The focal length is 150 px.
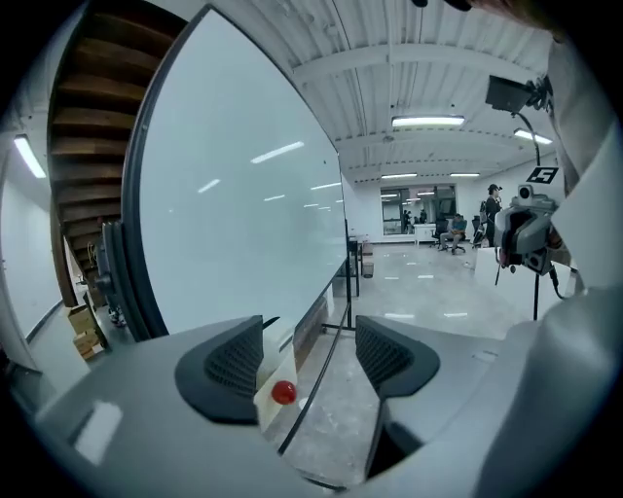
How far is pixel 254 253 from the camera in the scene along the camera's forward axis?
0.897 ft

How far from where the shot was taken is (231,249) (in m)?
0.224

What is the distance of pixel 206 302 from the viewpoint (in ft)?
0.575

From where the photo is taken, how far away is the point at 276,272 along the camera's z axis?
13.24 inches

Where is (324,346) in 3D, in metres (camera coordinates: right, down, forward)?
(0.132, 0.983, 1.284)

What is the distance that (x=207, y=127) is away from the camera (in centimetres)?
16.6

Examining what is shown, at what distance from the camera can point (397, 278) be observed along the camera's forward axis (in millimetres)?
2596

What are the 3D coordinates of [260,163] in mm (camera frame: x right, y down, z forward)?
(-112, -185, 290)

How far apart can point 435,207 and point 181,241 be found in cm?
651.4

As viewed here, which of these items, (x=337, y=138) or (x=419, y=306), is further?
(x=337, y=138)

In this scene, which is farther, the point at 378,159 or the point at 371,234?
the point at 371,234

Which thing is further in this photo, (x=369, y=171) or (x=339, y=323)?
(x=369, y=171)

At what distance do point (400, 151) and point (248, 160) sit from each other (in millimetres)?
4399

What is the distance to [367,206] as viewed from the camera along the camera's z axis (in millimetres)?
4857

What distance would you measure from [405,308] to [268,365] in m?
2.140

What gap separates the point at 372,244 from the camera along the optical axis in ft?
17.336

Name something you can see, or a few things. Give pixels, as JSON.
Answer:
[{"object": "eraser", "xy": [274, 385]}]

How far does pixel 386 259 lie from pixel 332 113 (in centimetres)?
360.4
